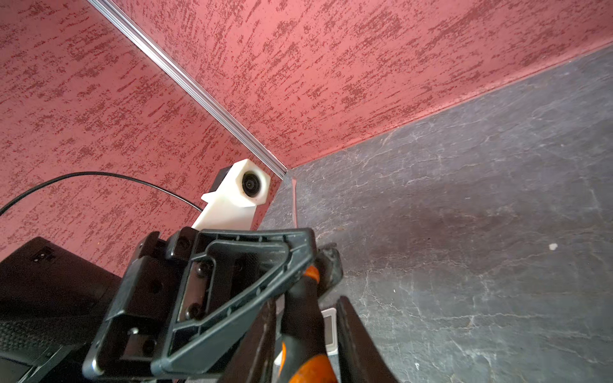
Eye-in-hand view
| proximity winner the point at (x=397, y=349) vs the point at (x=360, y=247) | the point at (x=397, y=349) |
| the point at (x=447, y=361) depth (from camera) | 0.225 m |
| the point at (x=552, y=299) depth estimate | 0.200 m |
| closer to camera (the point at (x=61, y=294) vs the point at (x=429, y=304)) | the point at (x=61, y=294) |
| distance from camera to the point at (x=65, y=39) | 0.545 m |
